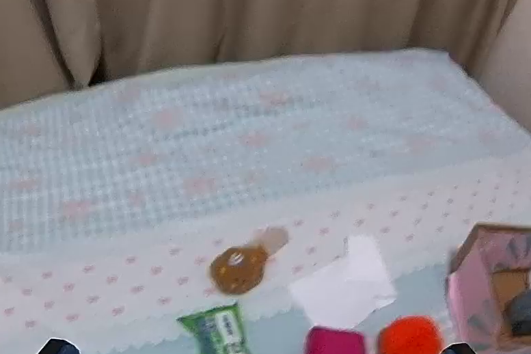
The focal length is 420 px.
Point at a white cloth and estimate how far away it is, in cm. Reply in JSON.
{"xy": [346, 288], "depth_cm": 56.9}
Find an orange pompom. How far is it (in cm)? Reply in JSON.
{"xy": [411, 344], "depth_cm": 46.7}
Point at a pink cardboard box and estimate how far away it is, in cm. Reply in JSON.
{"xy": [479, 284], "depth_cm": 48.6}
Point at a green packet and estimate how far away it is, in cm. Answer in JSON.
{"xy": [223, 349], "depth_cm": 46.2}
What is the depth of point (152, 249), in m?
0.582
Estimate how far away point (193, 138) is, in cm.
71.8
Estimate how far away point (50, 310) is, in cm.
50.5
